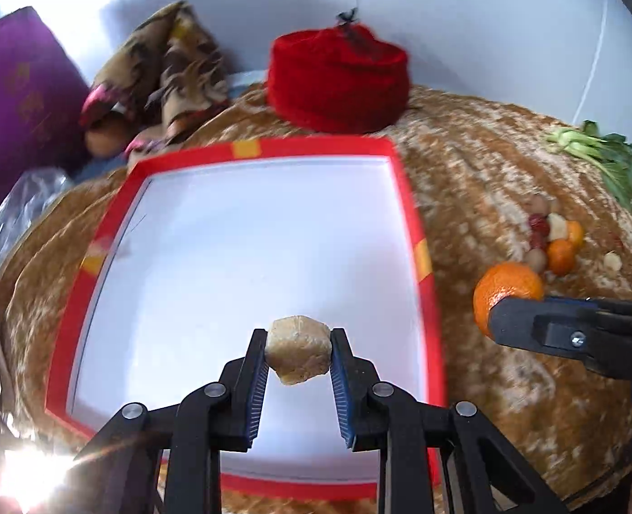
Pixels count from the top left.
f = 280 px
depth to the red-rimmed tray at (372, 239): 20.2 centimetres.
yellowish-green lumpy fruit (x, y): Not in the image.
